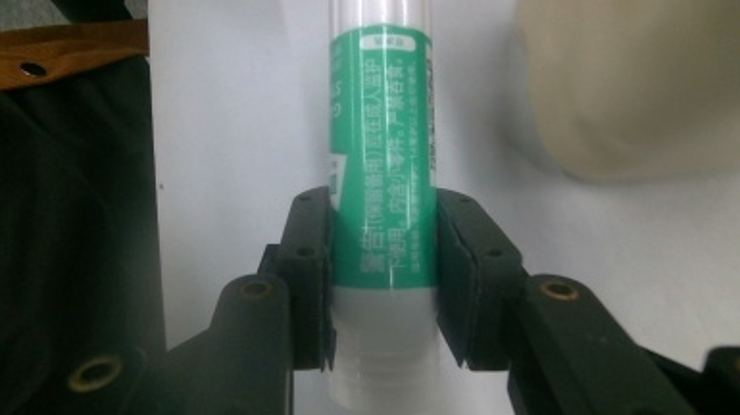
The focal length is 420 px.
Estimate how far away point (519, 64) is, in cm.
15.8
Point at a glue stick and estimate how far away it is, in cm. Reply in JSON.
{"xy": [381, 118], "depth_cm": 7.8}
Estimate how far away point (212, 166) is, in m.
0.17
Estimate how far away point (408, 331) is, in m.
0.08
